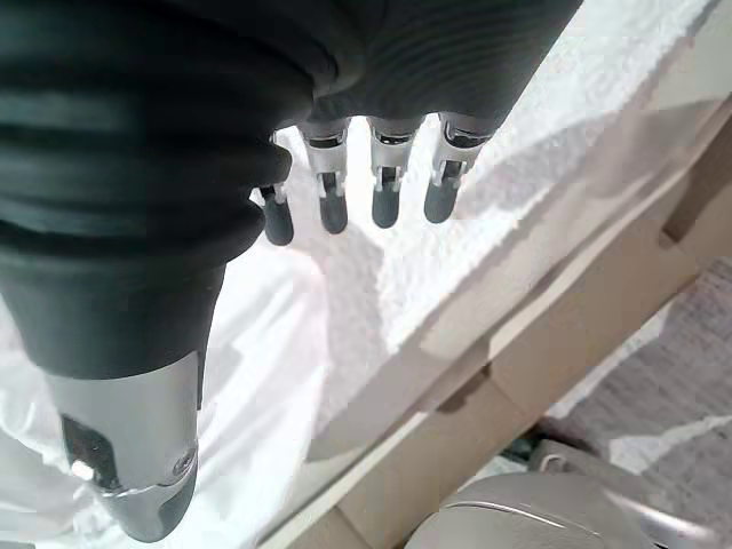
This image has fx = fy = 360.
If you measured from the camera, would the spot at (334, 308) or the spot at (634, 309) be closer?
In this photo, of the spot at (334, 308) and the spot at (634, 309), the one closer to the camera is the spot at (334, 308).
What's the camera depth reading for the spot at (208, 57)?
Relative to the camera, the spot at (208, 57) sits at a depth of 46mm.
How far does the camera sit from the spot at (618, 394)?
The estimated depth of the spot at (618, 394) from the camera is 504mm.
Check whether the distance from the camera to the spot at (97, 412) is below 30mm.
no
Quick one: depth of the spot at (707, 367)?
The camera is separated from the spot at (707, 367) by 470mm.
If I'm looking through this camera, how far away is the spot at (308, 327)?
The distance between the lens and the spot at (308, 327) is 255mm.
